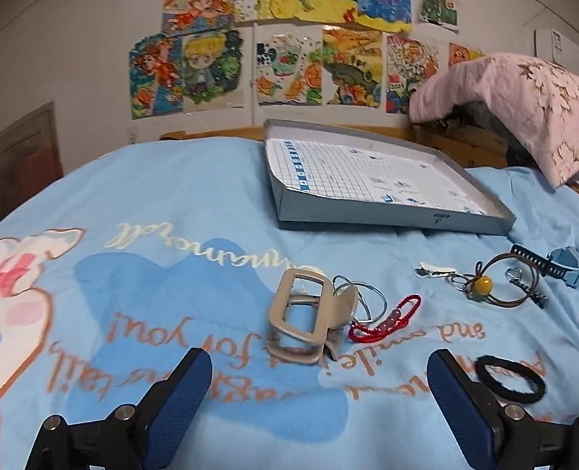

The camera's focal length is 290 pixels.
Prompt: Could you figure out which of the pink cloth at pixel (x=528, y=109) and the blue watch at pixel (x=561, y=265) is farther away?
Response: Between the blue watch at pixel (x=561, y=265) and the pink cloth at pixel (x=528, y=109), the one that lies farther from the camera is the pink cloth.

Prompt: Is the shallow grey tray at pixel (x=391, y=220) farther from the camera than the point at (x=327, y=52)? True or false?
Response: False

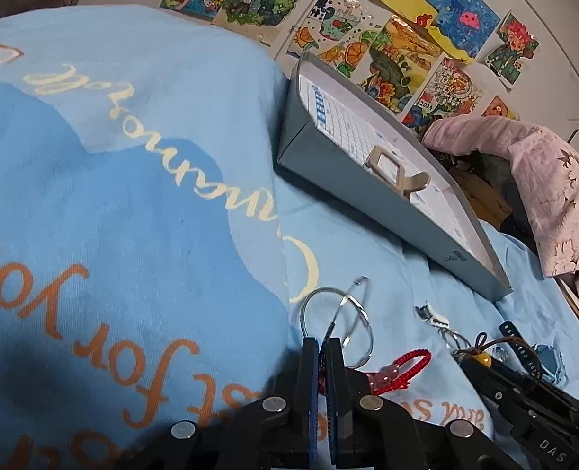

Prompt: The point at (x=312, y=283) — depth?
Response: From the viewpoint of this photo, the point at (x=312, y=283) is 13.5cm away.

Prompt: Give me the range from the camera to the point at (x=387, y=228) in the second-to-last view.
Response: Measured from the camera, the point at (x=387, y=228) in the second-to-last view is 31.5cm away.

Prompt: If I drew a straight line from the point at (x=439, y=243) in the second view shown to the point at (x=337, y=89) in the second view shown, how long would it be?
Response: The point at (x=337, y=89) in the second view shown lies at a distance from the point at (x=439, y=243) in the second view shown of about 25.1cm.

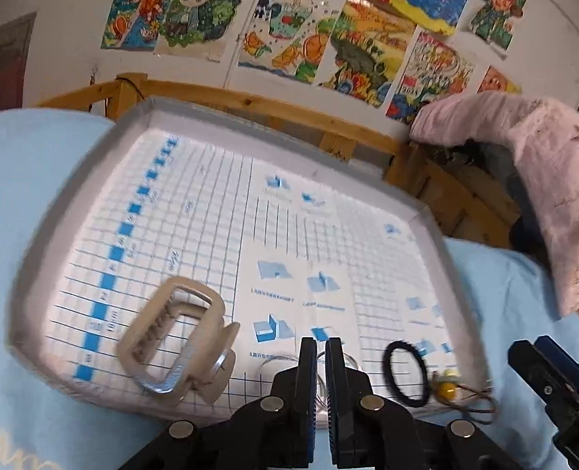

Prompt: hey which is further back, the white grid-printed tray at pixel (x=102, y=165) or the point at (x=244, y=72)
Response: In this photo, of the white grid-printed tray at pixel (x=102, y=165) and the point at (x=244, y=72), the more distant one is the point at (x=244, y=72).

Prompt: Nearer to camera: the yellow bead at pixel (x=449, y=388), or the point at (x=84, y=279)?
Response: Of the two, the yellow bead at pixel (x=449, y=388) and the point at (x=84, y=279), the one nearest the camera is the point at (x=84, y=279).

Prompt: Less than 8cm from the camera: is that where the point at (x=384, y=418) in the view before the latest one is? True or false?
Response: True

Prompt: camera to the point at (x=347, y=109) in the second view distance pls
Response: From the look of it, the point at (x=347, y=109) in the second view is 34.6cm from the camera.

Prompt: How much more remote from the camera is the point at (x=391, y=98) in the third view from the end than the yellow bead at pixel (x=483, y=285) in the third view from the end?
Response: The camera's distance to the point at (x=391, y=98) in the third view from the end is greater than its distance to the yellow bead at pixel (x=483, y=285) in the third view from the end by 87.8cm.

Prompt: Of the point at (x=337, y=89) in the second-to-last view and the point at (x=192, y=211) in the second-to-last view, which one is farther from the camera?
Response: Of the point at (x=192, y=211) in the second-to-last view and the point at (x=337, y=89) in the second-to-last view, the more remote from the camera is the point at (x=337, y=89) in the second-to-last view.

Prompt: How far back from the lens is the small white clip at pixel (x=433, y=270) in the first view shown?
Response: From where the picture was taken, the small white clip at pixel (x=433, y=270) in the first view shown is about 26.0cm away.

